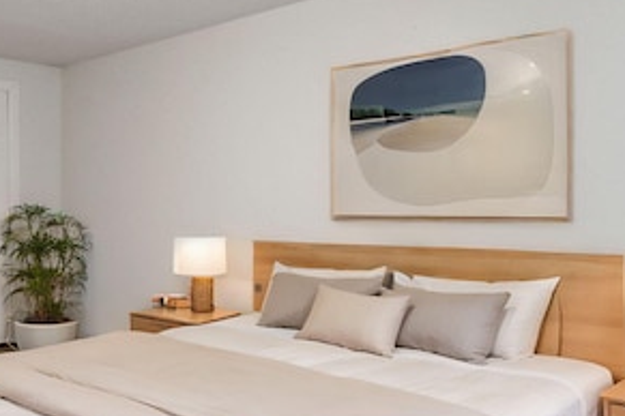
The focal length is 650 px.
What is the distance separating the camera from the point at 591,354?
2.88m

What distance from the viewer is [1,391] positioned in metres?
2.39

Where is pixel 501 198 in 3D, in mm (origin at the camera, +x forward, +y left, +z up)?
(3222, -932, 51)

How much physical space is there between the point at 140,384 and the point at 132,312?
259 centimetres

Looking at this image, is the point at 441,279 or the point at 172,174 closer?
the point at 441,279

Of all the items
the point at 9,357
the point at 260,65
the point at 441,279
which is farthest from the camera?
the point at 260,65

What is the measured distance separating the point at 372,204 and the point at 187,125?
176cm

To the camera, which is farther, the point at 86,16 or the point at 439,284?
the point at 86,16

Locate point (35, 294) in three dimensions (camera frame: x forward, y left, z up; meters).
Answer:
(5.47, 2.31, -0.72)

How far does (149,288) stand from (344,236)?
201 cm

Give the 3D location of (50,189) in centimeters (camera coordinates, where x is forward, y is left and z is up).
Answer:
(598, 240, 17)

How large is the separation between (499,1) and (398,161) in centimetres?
98

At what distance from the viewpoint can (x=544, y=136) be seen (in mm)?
3074

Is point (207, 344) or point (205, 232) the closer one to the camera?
point (207, 344)

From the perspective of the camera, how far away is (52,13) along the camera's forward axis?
4.28m

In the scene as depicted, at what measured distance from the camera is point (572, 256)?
2957mm

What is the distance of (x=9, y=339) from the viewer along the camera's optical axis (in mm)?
5771

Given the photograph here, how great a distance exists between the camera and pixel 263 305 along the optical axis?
12.7ft

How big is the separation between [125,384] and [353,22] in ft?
7.96

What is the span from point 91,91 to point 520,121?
393cm

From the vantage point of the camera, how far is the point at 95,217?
566cm

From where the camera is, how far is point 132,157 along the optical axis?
5287 mm

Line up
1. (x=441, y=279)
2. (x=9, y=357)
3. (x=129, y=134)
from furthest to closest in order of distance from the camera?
1. (x=129, y=134)
2. (x=441, y=279)
3. (x=9, y=357)
